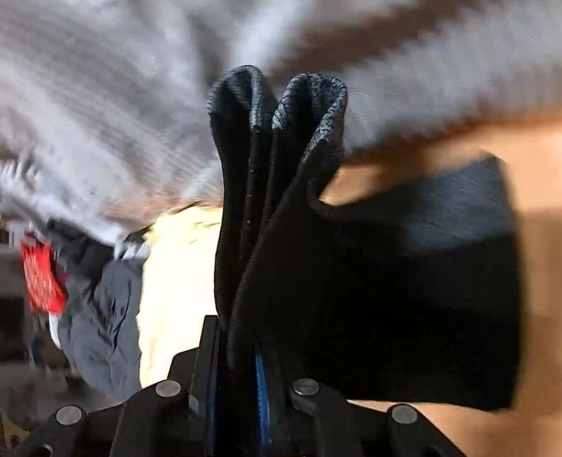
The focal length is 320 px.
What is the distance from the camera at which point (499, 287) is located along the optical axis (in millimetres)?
181

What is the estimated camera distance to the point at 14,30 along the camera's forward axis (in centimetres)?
19.6

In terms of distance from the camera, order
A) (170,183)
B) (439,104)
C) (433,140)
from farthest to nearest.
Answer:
(170,183) → (433,140) → (439,104)

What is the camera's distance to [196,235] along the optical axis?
1.641 ft

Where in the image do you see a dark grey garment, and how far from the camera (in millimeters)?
(104, 322), 801 millimeters

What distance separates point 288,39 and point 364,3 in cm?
5.1

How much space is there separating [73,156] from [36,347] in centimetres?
326.3

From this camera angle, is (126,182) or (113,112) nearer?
(113,112)

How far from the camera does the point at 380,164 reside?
0.865ft

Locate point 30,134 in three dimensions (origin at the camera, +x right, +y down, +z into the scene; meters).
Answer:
(-0.376, -0.154, 0.374)

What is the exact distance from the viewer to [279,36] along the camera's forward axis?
16.5 centimetres

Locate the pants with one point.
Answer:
(273, 201)

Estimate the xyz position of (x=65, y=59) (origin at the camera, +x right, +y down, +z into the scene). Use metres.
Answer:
(-0.201, -0.170, 0.234)

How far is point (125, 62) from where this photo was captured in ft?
0.752

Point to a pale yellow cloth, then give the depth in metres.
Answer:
(178, 284), 0.514 metres

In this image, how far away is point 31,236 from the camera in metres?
1.168

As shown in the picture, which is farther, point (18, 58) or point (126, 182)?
point (126, 182)

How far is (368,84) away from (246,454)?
19.9cm

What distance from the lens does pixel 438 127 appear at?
0.193m

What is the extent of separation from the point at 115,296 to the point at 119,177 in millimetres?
491
